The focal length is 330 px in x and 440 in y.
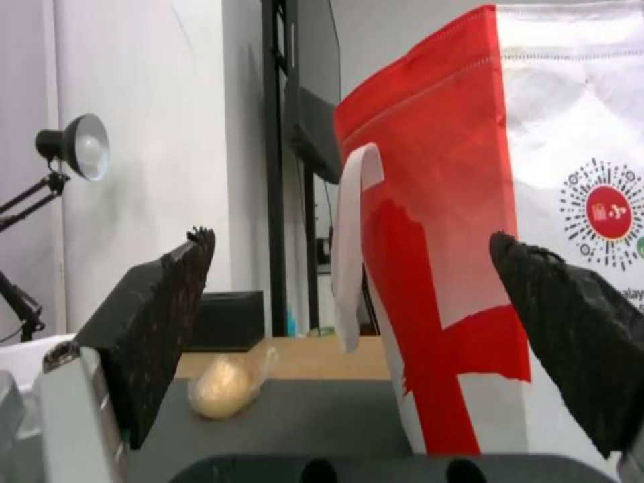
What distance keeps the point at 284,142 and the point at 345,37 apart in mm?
2006

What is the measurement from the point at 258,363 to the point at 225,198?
390mm

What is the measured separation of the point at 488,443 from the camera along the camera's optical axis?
178 millimetres

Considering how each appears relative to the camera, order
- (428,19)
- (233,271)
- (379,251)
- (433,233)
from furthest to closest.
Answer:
(428,19), (233,271), (379,251), (433,233)

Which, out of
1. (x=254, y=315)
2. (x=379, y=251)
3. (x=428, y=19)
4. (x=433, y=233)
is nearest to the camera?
(x=433, y=233)

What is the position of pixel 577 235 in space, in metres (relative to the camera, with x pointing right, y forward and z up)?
(0.133, 0.169, 0.001)

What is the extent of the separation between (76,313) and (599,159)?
4.105 ft

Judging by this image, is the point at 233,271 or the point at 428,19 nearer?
the point at 233,271

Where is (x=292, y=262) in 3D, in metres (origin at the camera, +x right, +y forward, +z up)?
(-0.122, 1.260, -0.068)

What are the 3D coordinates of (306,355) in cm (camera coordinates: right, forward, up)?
(-3.7, 70.8, -19.0)

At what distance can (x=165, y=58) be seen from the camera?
93.9cm

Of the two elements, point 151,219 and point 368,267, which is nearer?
point 368,267

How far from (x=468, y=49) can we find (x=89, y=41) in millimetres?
1166

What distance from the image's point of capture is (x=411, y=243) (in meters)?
0.22

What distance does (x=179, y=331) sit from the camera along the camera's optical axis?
9.5cm

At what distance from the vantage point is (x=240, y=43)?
3.331ft

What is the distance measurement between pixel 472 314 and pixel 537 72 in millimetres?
111

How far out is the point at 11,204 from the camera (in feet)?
2.65

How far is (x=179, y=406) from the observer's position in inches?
20.17

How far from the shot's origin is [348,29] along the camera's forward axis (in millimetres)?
2792

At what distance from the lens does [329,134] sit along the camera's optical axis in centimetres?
124.2

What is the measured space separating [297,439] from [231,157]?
2.240 ft

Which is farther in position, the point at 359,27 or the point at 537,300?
the point at 359,27
